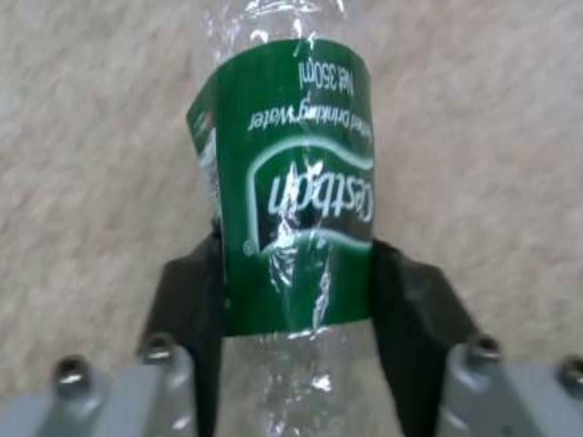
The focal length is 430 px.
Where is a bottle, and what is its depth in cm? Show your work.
Location: (281, 113)
Edge pixels: (224, 245), (370, 237)
Apparent size = √((370 − 224)² + (245 − 237)²) = 146 px
Actual size ≈ 4.1 cm
Distance = focal length × actual size / apparent size = 430 × 4.1 / 146 = 12.1 cm
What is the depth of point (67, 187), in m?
0.191
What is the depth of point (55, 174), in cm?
19.3
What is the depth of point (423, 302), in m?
0.100
